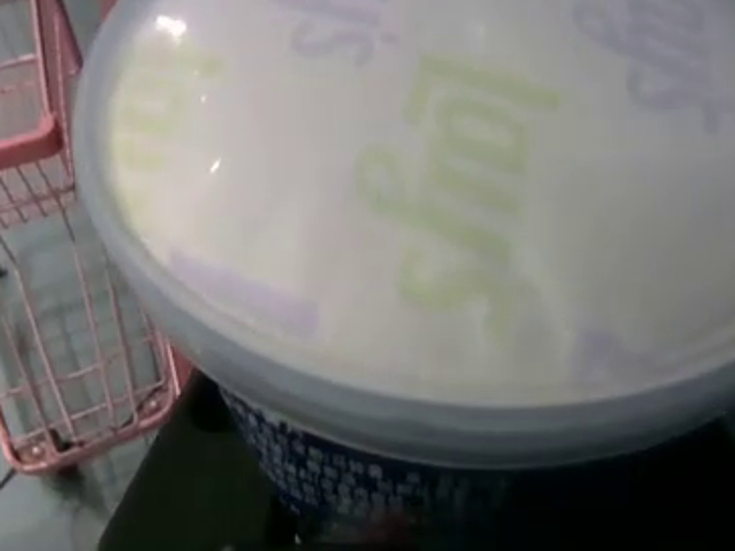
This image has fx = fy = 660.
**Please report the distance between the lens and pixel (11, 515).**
about 1065 millimeters

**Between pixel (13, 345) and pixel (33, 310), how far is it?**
about 84 millimeters

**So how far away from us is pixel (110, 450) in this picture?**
about 1103 millimeters

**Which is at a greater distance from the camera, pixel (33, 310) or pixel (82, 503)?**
pixel (33, 310)

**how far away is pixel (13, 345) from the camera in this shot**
about 1240 millimeters

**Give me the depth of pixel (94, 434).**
about 1125 millimeters

